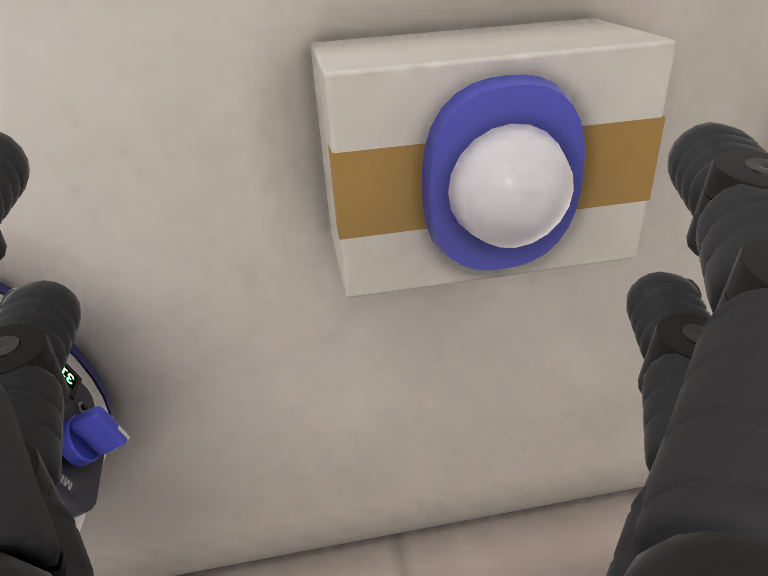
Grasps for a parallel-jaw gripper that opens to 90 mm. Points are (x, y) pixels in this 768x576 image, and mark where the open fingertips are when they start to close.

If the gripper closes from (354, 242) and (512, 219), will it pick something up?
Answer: No

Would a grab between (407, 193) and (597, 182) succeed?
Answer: Yes

